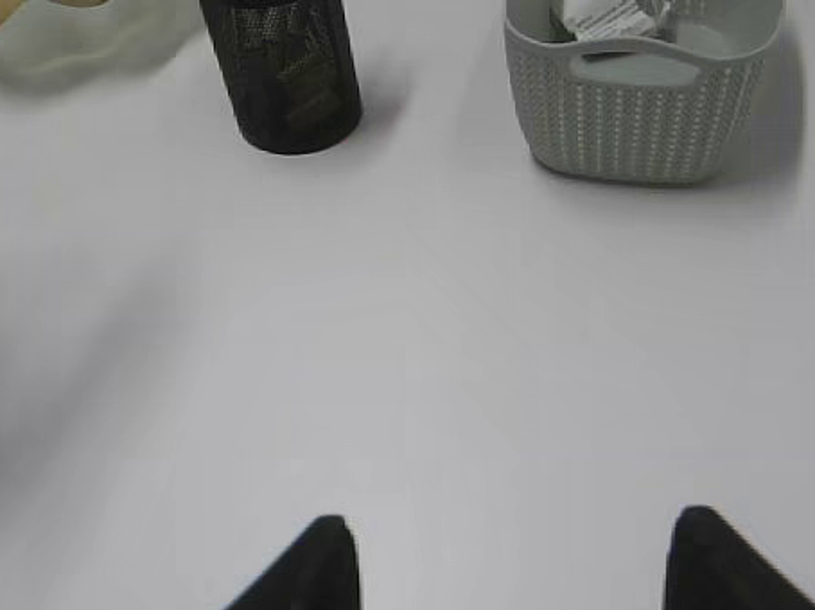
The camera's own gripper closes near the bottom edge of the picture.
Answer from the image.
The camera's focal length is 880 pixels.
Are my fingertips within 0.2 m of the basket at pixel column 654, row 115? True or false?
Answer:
False
